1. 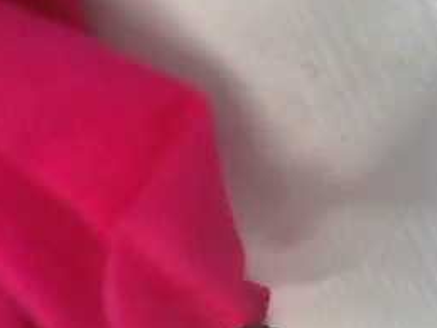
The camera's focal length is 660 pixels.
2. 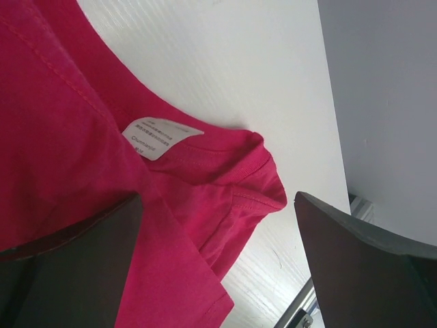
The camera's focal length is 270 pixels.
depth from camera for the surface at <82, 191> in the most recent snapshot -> Around 4.8 inches.
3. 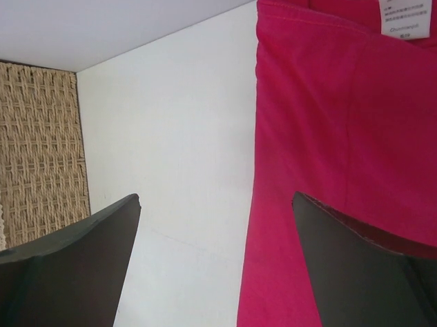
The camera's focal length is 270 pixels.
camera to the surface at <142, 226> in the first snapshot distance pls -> Around 6.3 inches.
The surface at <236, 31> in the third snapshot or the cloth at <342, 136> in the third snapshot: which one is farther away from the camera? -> The surface at <236, 31> in the third snapshot.
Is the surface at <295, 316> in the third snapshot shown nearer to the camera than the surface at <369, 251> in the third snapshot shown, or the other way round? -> The surface at <369, 251> in the third snapshot shown.
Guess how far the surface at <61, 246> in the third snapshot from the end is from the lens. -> Around 7.1 inches.
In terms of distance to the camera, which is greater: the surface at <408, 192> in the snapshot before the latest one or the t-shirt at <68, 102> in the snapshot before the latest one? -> The surface at <408, 192> in the snapshot before the latest one.
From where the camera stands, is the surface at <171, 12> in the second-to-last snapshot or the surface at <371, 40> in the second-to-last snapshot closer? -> The surface at <171, 12> in the second-to-last snapshot.
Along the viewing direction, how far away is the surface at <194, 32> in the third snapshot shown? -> Around 11.7 inches.
